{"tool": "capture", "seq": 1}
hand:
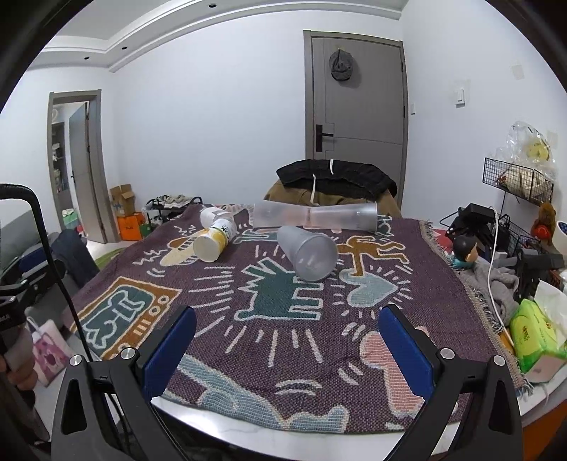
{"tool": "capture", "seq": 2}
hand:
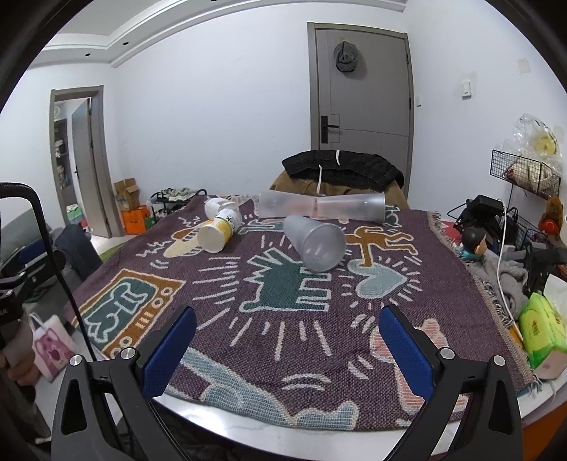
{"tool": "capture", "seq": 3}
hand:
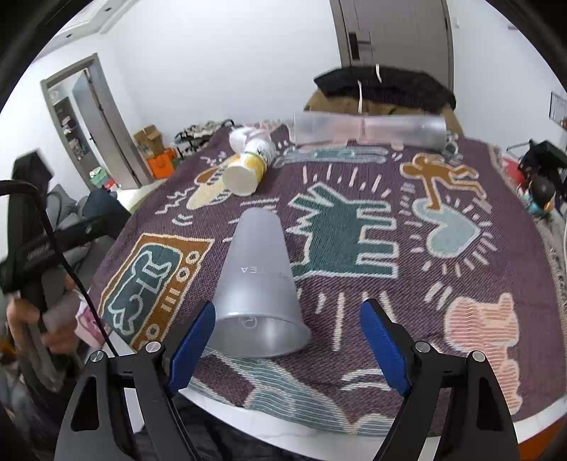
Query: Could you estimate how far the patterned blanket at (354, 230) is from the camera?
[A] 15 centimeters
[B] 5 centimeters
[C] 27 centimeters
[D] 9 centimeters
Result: C
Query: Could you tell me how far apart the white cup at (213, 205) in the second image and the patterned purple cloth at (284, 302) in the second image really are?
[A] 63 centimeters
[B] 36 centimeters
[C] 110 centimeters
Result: B
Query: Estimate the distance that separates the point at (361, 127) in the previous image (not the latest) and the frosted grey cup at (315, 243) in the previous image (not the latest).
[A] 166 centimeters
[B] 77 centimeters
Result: A
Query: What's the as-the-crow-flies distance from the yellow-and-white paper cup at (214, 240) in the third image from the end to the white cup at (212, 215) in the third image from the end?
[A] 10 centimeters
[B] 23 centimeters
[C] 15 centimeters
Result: C
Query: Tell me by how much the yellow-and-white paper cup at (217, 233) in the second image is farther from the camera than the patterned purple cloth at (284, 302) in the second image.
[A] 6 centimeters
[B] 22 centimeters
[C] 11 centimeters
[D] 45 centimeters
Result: C
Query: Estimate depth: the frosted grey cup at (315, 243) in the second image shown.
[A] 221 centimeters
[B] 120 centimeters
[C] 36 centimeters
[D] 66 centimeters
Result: C
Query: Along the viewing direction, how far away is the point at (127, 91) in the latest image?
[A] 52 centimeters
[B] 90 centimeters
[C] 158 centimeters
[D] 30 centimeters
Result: C
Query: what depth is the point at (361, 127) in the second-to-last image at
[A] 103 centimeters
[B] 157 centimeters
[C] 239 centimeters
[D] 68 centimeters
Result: B
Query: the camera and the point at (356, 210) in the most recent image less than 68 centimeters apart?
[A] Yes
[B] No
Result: A
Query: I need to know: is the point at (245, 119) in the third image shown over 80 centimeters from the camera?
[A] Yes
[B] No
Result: A
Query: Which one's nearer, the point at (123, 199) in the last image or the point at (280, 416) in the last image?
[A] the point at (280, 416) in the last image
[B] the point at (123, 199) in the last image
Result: A
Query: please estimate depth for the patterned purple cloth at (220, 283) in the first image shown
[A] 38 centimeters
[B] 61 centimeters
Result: A
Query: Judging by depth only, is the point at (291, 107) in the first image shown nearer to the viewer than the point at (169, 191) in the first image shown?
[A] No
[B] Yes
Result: B
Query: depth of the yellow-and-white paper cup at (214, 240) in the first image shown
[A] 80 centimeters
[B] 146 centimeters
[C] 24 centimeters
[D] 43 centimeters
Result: D
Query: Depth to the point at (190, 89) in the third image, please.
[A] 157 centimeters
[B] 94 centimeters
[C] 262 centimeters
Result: A
